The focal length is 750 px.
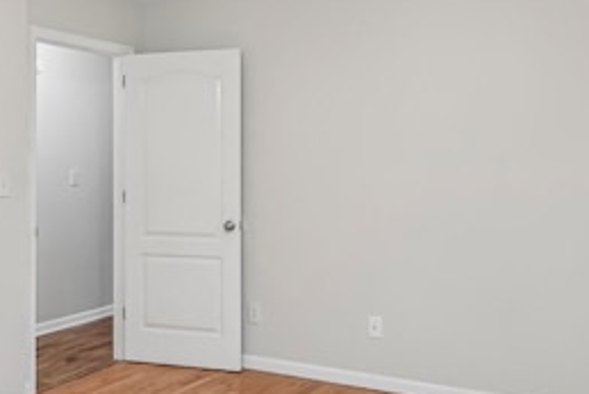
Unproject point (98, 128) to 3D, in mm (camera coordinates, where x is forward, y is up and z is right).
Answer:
(6216, 576, -1654)

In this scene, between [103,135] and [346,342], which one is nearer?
[346,342]

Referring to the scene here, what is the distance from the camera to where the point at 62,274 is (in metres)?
5.92

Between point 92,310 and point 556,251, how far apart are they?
384 centimetres

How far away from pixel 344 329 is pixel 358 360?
0.20 m

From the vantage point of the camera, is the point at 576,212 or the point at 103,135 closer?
the point at 576,212

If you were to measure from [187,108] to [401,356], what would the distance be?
199 cm

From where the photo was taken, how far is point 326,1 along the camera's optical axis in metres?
4.48

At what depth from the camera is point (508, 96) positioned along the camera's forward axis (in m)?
4.04

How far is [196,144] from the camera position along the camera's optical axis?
4768 millimetres

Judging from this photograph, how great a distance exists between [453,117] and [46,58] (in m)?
3.39

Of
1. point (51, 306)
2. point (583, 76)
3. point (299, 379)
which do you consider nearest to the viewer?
point (583, 76)

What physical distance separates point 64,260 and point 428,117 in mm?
3240

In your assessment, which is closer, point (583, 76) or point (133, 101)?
point (583, 76)

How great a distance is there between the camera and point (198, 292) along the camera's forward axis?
480 centimetres

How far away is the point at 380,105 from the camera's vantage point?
4.36 metres

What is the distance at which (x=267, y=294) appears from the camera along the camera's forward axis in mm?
4750

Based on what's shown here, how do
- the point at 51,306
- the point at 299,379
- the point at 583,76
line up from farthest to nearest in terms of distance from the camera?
the point at 51,306, the point at 299,379, the point at 583,76

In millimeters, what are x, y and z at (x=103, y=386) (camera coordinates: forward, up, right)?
(4412, -1106, -1130)

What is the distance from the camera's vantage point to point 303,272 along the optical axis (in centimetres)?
464

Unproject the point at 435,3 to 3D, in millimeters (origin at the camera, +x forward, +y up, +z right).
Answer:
(4187, 1072, 770)

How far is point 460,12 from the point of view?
162 inches

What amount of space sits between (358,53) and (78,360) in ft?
8.85
